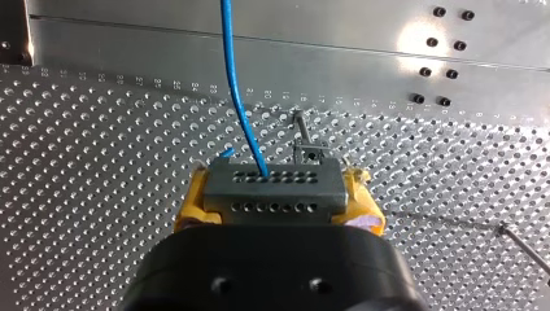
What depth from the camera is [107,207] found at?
0.487m

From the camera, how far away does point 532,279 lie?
536 mm

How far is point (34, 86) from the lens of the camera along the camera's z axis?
432 mm

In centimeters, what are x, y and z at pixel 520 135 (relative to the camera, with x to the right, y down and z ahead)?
(28.5, -3.6, 45.8)

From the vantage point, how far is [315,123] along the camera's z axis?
0.451 meters

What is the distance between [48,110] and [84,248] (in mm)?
181

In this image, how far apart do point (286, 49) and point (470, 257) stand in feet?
1.193

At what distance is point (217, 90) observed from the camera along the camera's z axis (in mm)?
435

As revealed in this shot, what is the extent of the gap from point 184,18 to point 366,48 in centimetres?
19.4

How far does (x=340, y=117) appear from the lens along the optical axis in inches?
17.63

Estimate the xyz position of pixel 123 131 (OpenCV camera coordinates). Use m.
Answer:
(-0.176, -0.040, 0.452)

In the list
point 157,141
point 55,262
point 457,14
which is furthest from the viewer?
point 55,262

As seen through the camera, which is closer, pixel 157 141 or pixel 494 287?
pixel 157 141

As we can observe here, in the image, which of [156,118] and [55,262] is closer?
[156,118]

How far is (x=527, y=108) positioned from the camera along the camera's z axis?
44.6 cm

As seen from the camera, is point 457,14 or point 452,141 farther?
point 452,141

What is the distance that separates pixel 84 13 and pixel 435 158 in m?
0.420

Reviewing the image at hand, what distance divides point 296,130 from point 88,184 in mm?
260

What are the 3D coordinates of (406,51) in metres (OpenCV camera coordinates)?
(0.140, -0.124, 0.422)

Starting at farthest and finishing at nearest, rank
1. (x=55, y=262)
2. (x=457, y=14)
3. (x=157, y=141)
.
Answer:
(x=55, y=262)
(x=157, y=141)
(x=457, y=14)

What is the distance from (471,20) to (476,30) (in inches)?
0.50

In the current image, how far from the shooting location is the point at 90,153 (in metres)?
0.461

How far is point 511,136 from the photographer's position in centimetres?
45.9
